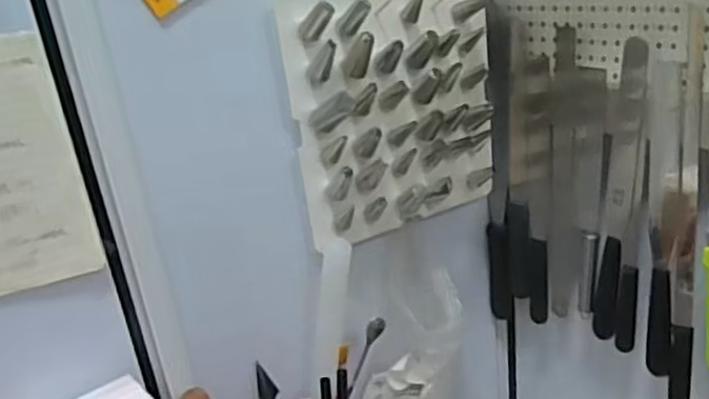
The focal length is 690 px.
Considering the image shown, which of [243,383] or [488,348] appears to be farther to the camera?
[488,348]

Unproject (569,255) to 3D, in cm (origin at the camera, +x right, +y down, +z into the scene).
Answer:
(24.2, 6.2, 74.8)

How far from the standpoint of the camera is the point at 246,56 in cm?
65.4

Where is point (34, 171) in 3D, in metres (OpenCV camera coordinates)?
(-0.249, -0.018, 0.618)

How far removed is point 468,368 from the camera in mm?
907

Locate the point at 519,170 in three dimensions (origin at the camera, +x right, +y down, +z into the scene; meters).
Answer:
(0.195, -0.034, 0.802)

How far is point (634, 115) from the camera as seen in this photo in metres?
0.646

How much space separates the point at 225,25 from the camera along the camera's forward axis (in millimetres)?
637

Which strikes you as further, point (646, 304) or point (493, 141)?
point (493, 141)

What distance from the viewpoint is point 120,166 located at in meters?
0.611

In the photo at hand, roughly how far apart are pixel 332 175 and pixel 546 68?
251 millimetres

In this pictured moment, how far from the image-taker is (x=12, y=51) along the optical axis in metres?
0.598

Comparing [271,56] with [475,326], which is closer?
[271,56]

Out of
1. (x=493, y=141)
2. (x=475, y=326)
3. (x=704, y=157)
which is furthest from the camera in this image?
(x=475, y=326)

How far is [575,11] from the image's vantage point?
0.698 meters

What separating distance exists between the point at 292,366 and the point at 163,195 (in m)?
0.216

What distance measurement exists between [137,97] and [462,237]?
0.400 m

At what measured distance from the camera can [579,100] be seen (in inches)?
27.32

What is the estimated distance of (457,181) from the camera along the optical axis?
2.559 feet

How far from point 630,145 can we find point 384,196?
0.249m

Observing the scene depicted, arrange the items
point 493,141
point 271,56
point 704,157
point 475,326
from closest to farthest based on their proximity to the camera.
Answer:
1. point 704,157
2. point 271,56
3. point 493,141
4. point 475,326

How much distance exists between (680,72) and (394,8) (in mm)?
270

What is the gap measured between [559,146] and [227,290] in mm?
368
